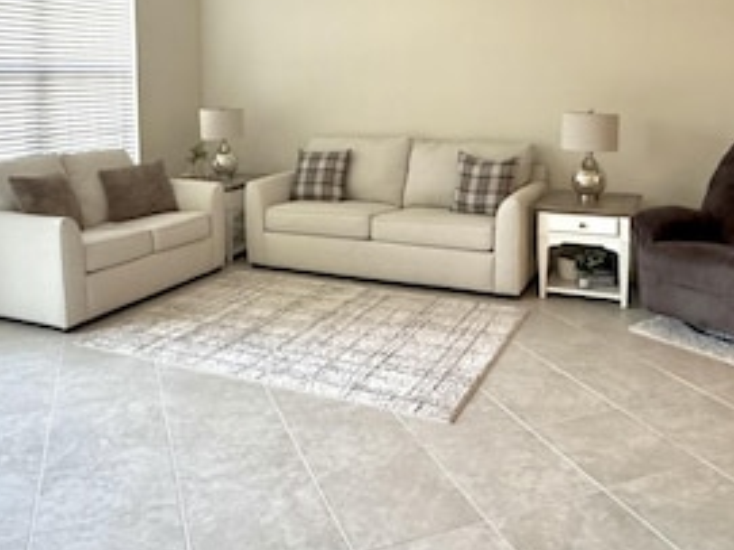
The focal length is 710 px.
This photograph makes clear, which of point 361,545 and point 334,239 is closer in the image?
point 361,545

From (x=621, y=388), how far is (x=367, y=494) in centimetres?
134

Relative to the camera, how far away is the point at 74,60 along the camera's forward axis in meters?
4.88

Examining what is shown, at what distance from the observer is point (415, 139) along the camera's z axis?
17.3 ft

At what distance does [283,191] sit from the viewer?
5.21 m

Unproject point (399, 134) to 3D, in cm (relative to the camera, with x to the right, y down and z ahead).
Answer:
(26, -114, 545)

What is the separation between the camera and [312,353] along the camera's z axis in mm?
3621

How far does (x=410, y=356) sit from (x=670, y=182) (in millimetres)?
2397

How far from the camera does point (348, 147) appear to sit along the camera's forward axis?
17.2ft

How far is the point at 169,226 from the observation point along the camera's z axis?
449 cm

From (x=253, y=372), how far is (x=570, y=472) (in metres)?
1.47

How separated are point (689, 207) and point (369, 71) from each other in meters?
2.51

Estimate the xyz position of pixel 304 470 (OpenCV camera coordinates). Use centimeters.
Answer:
(-21, 63, 264)

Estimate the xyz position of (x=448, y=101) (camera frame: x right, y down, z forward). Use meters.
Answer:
(0.62, -1.35, 5.22)

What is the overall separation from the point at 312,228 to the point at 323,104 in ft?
4.36

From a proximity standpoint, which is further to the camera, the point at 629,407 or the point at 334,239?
the point at 334,239

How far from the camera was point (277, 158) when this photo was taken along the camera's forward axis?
5.95m

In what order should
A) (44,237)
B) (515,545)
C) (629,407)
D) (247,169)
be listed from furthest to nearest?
(247,169) → (44,237) → (629,407) → (515,545)

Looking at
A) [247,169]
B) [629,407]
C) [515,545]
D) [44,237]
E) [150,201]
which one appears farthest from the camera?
[247,169]

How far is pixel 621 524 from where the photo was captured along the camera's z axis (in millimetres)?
2339

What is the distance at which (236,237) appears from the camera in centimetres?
545

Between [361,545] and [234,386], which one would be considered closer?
[361,545]

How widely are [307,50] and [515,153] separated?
1987 millimetres
